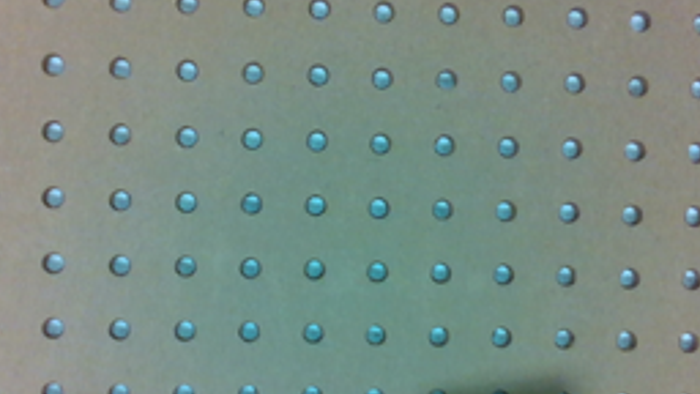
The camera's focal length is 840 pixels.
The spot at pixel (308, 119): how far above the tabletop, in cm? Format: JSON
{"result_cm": 0.0}
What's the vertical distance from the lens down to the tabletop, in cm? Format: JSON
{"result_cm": 33.4}
